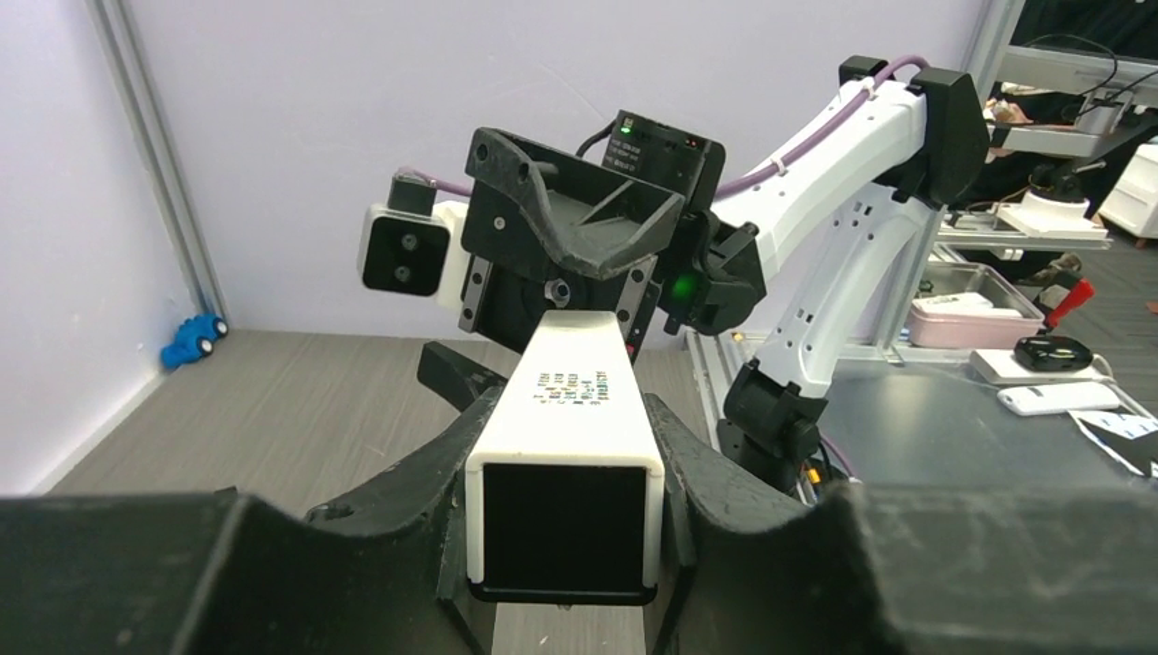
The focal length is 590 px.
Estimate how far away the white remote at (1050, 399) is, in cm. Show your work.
Actual size ≈ 15.3 cm
Endpoints: (1002, 403), (1116, 394)
Apparent size = √((1116 − 1002)² + (403 − 394)²) = 114 px
Distance from the camera = focal length × actual size / apparent size = 590 × 15.3 / 114 = 79.2 cm
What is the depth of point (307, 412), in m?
0.727
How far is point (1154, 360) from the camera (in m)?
2.265
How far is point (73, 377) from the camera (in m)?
0.669
